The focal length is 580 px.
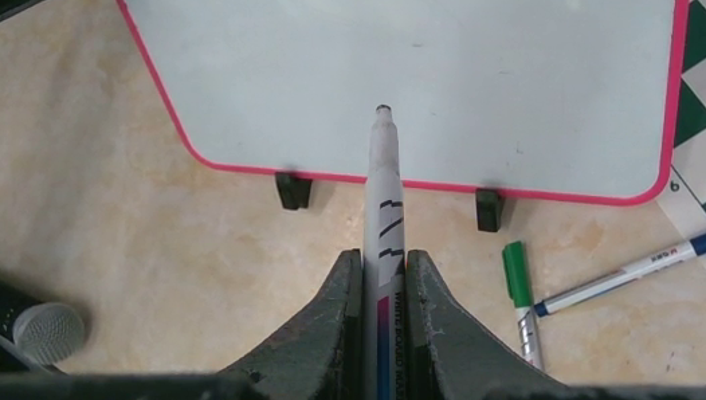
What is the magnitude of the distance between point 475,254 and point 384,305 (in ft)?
0.96

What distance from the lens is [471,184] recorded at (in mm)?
368

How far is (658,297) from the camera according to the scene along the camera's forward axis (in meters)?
0.33

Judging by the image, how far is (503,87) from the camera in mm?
320

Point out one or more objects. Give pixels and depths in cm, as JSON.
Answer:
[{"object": "green marker", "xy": [522, 286], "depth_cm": 36.2}, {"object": "blue marker", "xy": [654, 261], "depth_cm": 32.9}]

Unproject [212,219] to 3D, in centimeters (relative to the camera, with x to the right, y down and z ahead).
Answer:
(-11.5, 1.6, 49.4)

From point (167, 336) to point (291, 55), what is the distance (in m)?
0.26

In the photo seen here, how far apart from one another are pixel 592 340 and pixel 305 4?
26.8 cm

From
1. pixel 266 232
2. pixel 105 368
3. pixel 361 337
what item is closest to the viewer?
pixel 361 337

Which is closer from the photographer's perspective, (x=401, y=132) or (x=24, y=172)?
(x=401, y=132)

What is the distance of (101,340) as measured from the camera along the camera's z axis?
1.730 ft

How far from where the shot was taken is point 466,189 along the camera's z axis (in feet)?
1.23

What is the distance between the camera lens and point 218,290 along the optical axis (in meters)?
0.48

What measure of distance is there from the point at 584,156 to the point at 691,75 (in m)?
0.10

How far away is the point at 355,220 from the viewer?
435 mm

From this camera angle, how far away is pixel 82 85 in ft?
1.95

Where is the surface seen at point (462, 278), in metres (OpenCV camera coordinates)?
(0.075, 0.053, 0.391)

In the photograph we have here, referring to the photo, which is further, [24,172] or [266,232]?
[24,172]
